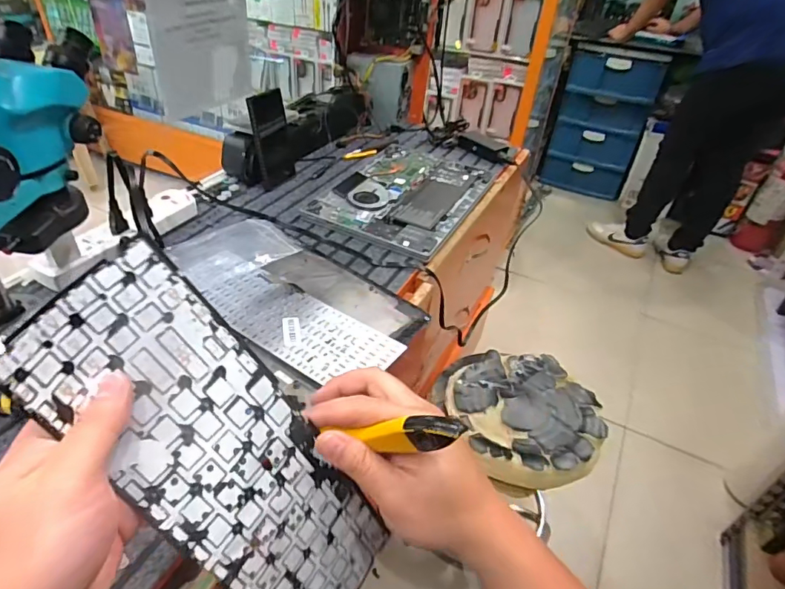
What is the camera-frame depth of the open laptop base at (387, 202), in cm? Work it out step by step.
Edge pixels: (302, 213), (494, 175)
Physical span across the view ≈ 37.0 cm
Apparent span = sqrt((494 - 302)^2 + (213 - 175)^2) = 196 px
Focal length ≈ 490 px
Distance from the camera = focal length * physical span / apparent span = 490 * 37.0 / 196 = 92.5 cm
